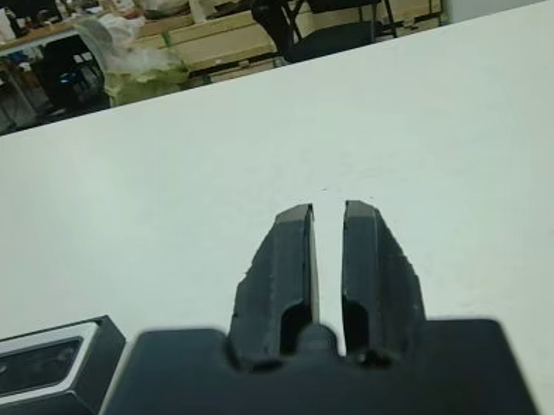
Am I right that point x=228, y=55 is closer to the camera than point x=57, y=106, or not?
Yep
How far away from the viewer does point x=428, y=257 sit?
23.3 cm
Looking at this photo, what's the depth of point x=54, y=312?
29.6 cm
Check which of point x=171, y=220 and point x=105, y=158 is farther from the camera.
Point x=105, y=158
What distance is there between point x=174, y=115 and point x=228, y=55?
230.3 cm
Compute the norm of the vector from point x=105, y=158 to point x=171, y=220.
22.0 cm
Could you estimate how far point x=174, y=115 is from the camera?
60.5 cm
